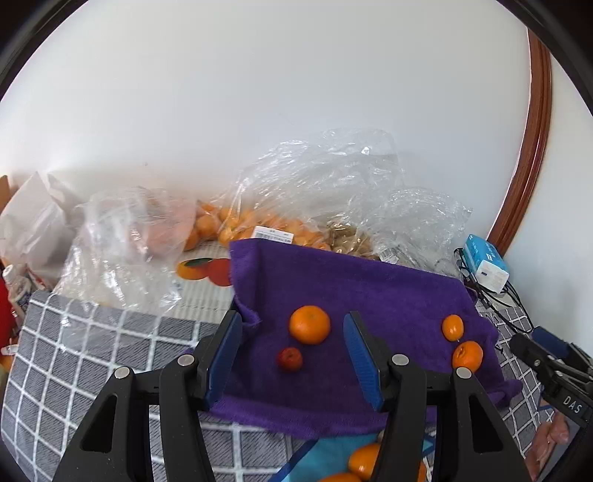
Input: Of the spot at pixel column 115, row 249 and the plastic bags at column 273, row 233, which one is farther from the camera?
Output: The plastic bags at column 273, row 233 is the more distant one.
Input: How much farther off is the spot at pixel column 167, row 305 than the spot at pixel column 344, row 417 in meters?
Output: by 0.083 metres
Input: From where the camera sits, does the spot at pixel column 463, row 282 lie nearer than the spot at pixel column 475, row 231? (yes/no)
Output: yes
